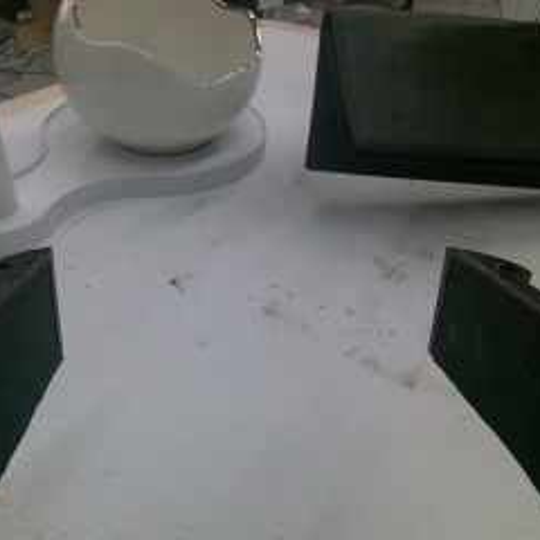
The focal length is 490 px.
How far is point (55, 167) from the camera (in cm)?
31.9
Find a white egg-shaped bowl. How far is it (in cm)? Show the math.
Pixel: (174, 95)
Edges: (59, 76), (257, 76)
Apparent size = 257 − 59 = 198 px
True size ≈ 12.2 cm
Depth = focal length × true size / apparent size = 490 × 12.2 / 198 = 30.2 cm
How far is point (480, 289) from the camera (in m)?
0.088
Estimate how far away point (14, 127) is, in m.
0.389
